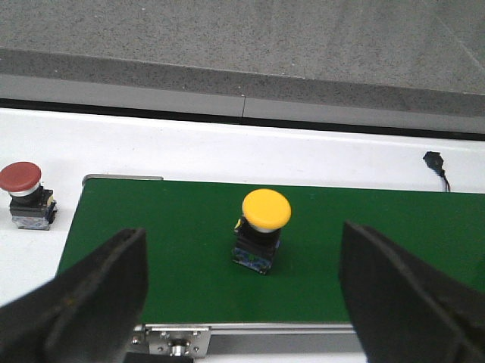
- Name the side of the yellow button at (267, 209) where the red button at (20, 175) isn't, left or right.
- Right.
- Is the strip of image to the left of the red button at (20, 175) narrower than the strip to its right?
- Yes.
